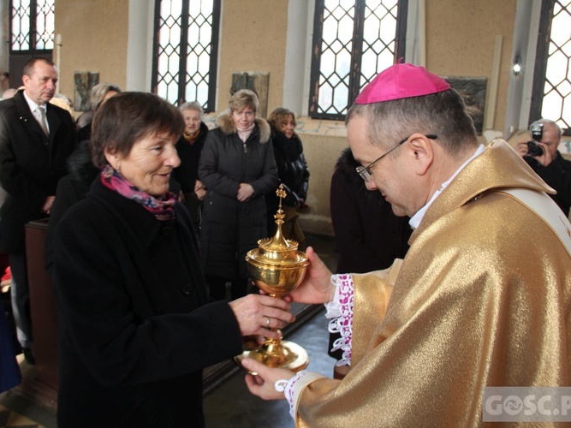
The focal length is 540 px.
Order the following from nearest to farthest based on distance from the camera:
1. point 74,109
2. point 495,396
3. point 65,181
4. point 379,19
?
point 495,396
point 65,181
point 379,19
point 74,109

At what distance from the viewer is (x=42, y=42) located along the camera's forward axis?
36.1ft

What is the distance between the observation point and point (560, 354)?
111 centimetres

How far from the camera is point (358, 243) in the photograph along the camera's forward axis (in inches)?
132

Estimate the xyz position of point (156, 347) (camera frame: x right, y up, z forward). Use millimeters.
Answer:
(-357, -369, 1481)

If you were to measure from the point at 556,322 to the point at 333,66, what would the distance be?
7.29 m

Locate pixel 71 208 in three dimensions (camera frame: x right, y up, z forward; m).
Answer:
(-0.63, 0.02, 1.57)

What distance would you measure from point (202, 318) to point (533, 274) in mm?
879

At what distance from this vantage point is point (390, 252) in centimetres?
333

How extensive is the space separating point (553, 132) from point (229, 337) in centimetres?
409

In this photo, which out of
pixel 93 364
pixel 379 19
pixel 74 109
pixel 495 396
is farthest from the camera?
pixel 74 109

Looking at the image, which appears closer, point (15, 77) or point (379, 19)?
point (379, 19)

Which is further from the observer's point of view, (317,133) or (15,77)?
(15,77)

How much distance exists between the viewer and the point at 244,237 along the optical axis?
432 cm

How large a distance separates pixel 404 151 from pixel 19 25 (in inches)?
480

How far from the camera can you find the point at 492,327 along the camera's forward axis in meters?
1.11

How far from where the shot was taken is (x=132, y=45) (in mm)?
9499

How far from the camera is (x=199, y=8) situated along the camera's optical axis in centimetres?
901

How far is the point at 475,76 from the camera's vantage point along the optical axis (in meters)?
6.67

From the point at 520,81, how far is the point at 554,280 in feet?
21.1

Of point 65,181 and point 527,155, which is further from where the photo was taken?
point 527,155

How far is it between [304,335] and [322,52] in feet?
16.4

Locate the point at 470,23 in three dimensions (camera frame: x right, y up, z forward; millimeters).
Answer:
(2263, 2332, 6648)
